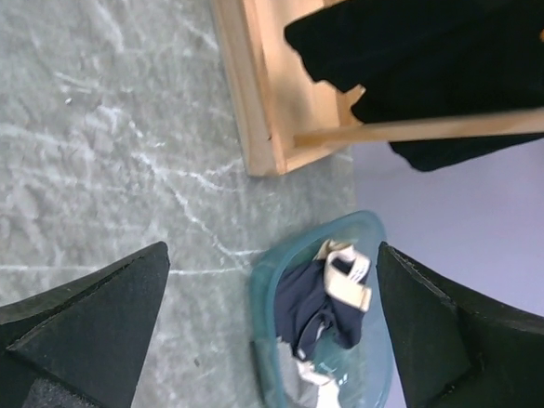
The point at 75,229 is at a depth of 32 cm.
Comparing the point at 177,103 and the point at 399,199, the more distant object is the point at 399,199.
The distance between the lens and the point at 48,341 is 8 cm.
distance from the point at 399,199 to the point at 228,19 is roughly 39 cm
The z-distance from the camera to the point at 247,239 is 47 cm.
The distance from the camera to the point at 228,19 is 40 cm.
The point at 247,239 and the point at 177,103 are 19 cm apart.
